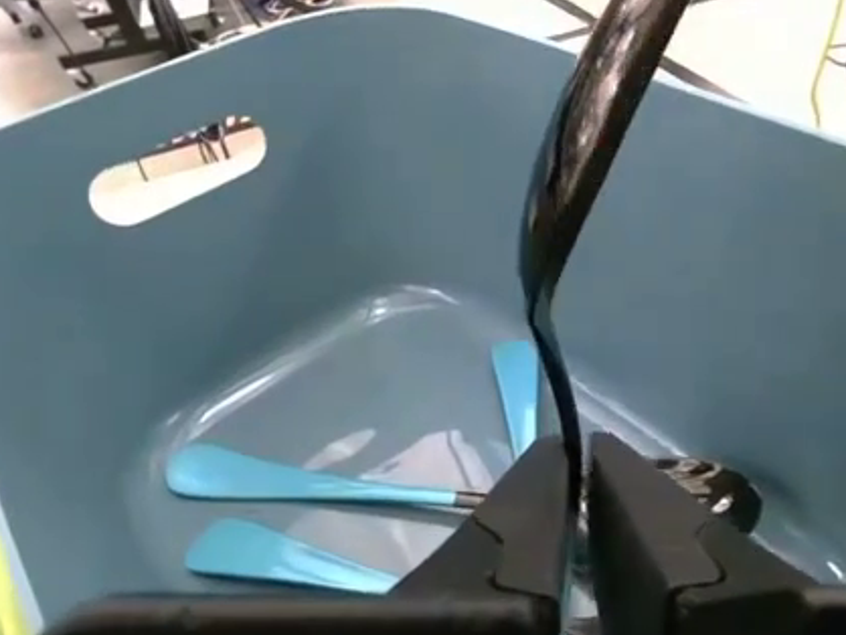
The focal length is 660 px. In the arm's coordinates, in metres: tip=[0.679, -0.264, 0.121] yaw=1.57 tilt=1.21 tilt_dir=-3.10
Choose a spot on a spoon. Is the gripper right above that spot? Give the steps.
Spoon: pixel (632, 33)
Where the gripper would land: (565, 462)
Error right in the picture: about 0.012 m
Error up in the picture: about 0.008 m
Picture right, in the arm's axes = (cos(yaw), sin(yaw)) = (cos(1.57), sin(1.57)) = (0.001, 1.000)
Picture up, in the arm's axes = (-sin(yaw), cos(yaw)) = (-1.000, 0.001)
Move = error right * picture right + error up * picture up = 0.012 * (0.001, 1.000) + 0.008 * (-1.000, 0.001) = (-0.008, 0.012) m
New position = tip + move = (0.679, -0.264) + (-0.008, 0.012) = (0.671, -0.252) m
Length of the move = sqrt((-0.008)^2 + 0.012^2) = 0.014 m
Lined up (within 0.02 m)? 0.014 < 0.02, so yes
